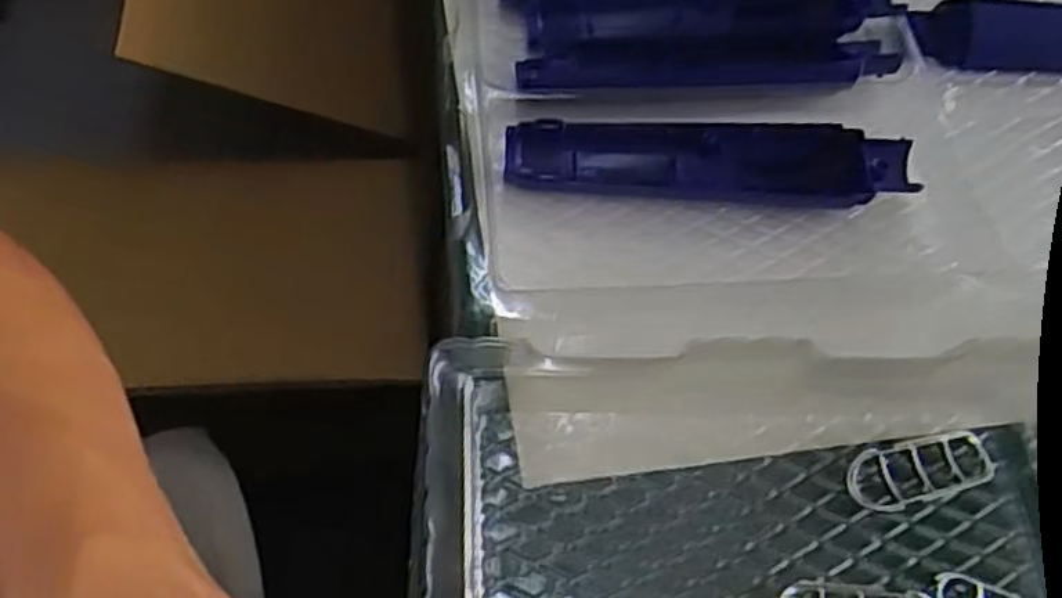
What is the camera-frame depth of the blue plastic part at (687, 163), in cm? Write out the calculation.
Edges: (505, 160), (906, 165)
Physical span across the line of sight ≈ 17.0 cm
Span in the image = √((906 - 505)² + (165 - 160)²) = 401 px
Focal length ≈ 930 px
Depth = focal length × physical span / span in the image = 930 × 17.0 / 401 = 39.4 cm
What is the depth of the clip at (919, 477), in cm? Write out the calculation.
Edges: (845, 488), (990, 458)
Physical span across the line of sight ≈ 5.3 cm
Span in the image = √((990 - 845)² + (488 - 458)²) = 148 px
Depth = focal length × physical span / span in the image = 930 × 5.3 / 148 = 33.3 cm
